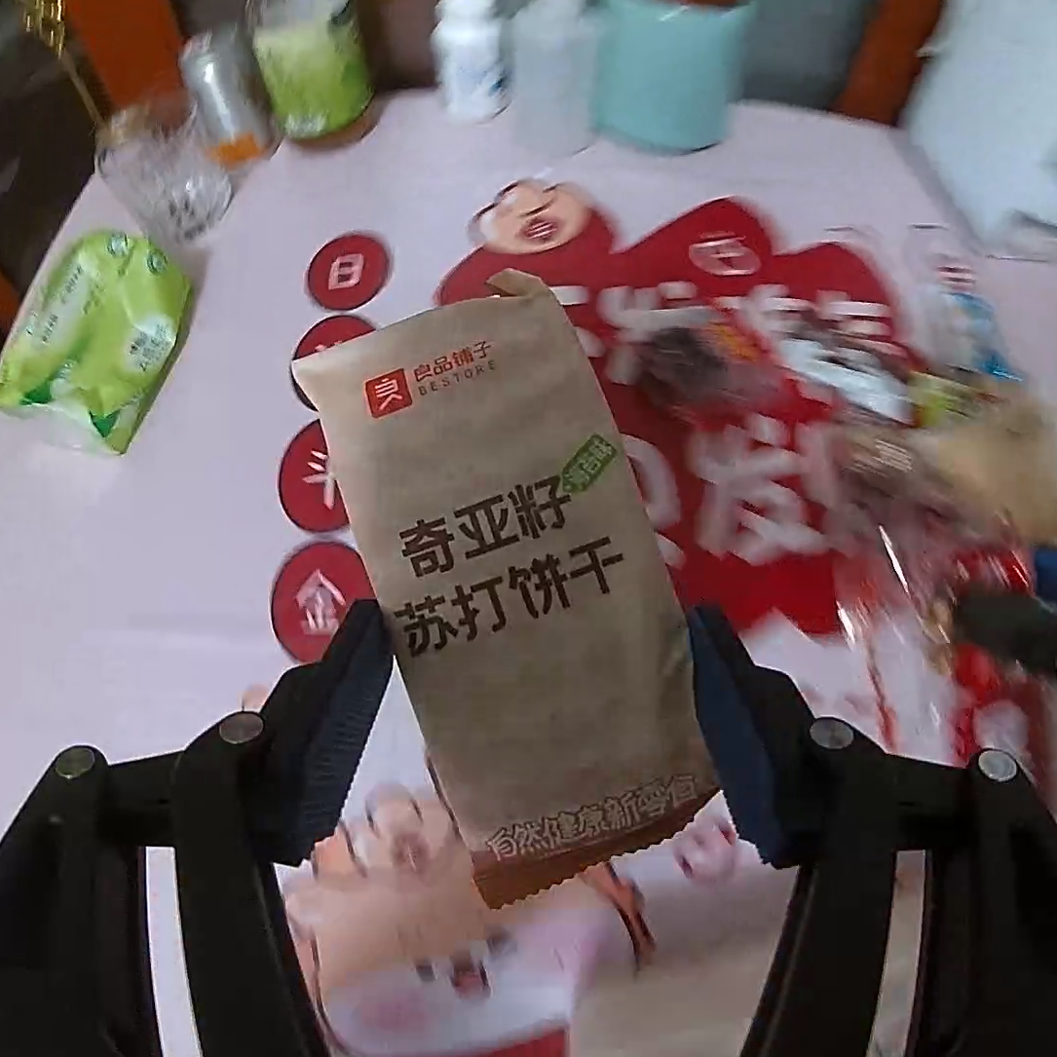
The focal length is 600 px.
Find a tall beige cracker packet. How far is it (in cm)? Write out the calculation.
Position in the image: (475, 446)
Edges: (390, 627), (654, 536)
Span in the image = √((654 - 390)² + (627 - 536)²) = 279 px
Actual span ≈ 4.7 cm
Depth = focal length · actual span / span in the image = 600 · 4.7 / 279 = 10.1 cm
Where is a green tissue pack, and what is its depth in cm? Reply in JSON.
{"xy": [86, 362], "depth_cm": 27.6}
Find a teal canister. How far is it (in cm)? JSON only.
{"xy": [676, 15], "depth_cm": 28.6}
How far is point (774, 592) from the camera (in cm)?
27.2
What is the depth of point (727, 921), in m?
0.209
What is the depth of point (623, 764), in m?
0.094
